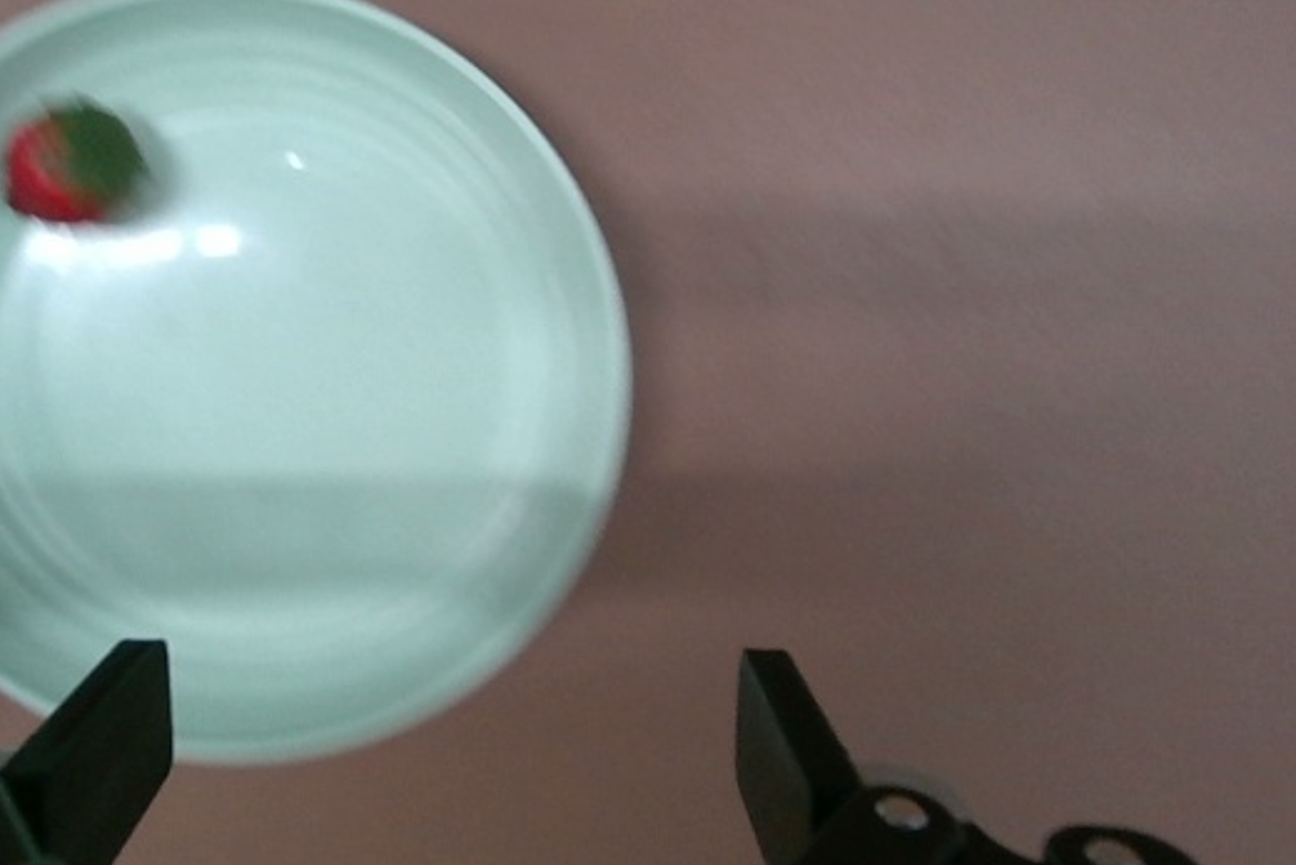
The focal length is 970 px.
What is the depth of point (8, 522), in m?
0.260
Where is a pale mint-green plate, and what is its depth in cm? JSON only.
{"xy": [285, 425], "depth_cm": 26.6}
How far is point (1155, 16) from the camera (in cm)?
27.3
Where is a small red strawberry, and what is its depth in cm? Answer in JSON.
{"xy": [73, 163], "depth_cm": 23.0}
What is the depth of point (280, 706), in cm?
26.3
